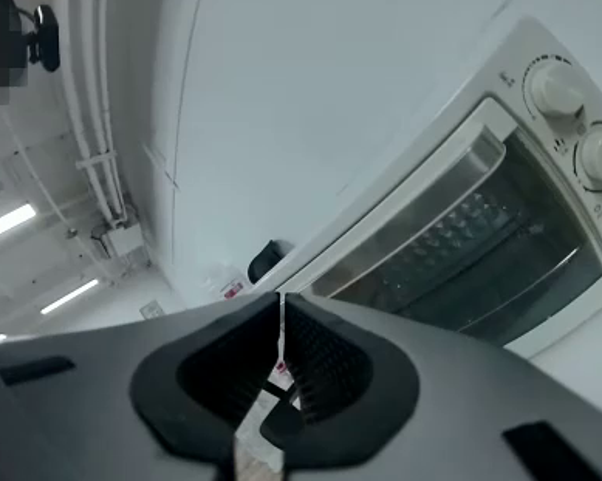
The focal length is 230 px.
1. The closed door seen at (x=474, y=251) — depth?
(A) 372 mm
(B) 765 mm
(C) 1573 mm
(A)
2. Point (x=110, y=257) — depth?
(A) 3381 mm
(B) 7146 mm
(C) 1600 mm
(A)
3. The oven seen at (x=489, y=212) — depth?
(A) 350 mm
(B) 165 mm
(A)
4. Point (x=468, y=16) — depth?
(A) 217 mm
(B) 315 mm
(B)
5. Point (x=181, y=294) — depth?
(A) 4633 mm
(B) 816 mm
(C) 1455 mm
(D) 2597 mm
(A)
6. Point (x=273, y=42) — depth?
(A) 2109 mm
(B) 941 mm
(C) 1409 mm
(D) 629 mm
(D)
